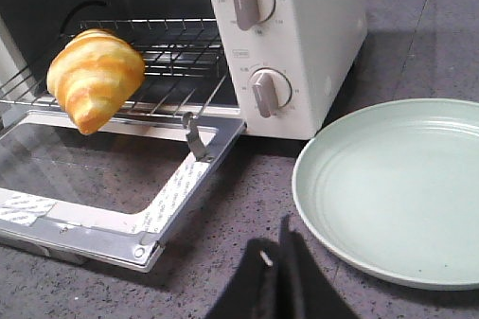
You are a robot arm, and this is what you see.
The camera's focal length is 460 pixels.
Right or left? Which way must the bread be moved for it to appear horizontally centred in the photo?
right
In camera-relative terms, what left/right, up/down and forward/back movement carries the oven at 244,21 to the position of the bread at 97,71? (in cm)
12 to the left, 3 down, 6 forward
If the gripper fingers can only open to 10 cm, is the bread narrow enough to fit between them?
Yes.
